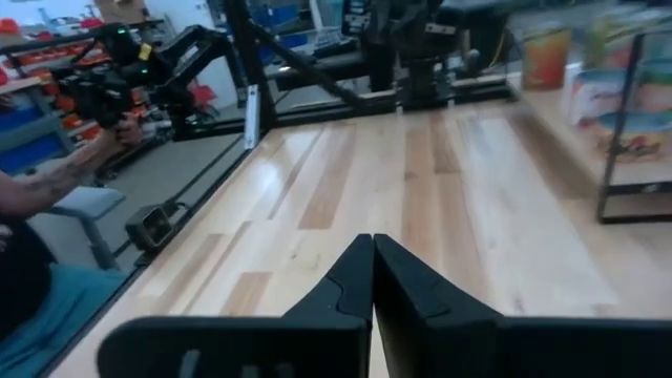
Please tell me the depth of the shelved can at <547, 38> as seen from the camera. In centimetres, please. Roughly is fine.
53

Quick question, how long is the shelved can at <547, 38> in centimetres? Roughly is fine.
11

